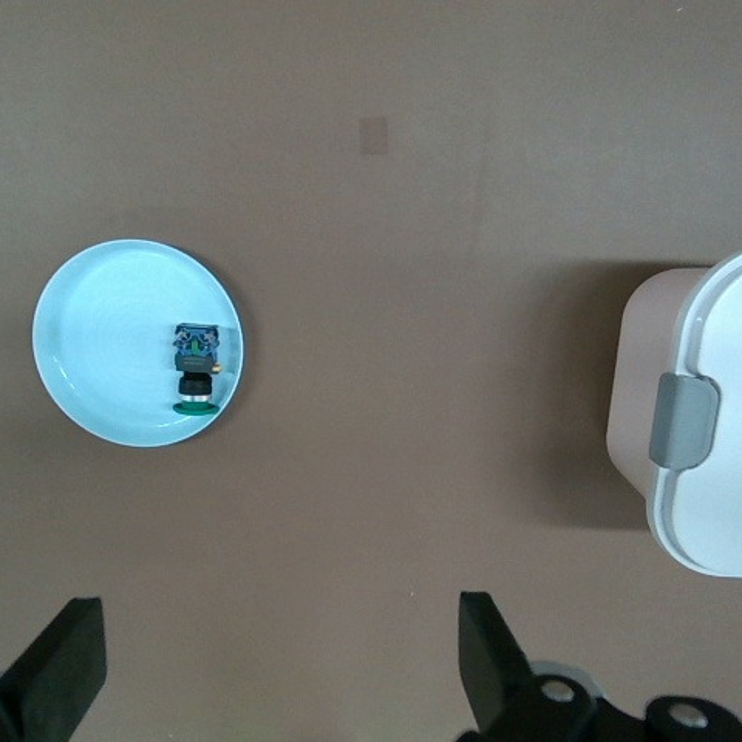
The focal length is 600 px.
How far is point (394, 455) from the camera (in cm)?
56.5
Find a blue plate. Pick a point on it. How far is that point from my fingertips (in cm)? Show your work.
Where the fingertips would meet: at (285, 603), depth ≈ 16.4 cm
Blue plate: at (110, 308), depth ≈ 52.9 cm
Ahead = object depth − fingertip depth = 52.9 − 16.4 = 36.5 cm
Right of the fingertips ≈ -17.8 cm
Down from the fingertips ≈ -12.3 cm
Distance = √(ahead² + right² + down²) = √(36.5² + (-17.8)² + (-12.3)²) = 42.4 cm
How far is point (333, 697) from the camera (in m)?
0.629
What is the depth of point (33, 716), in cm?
11.3
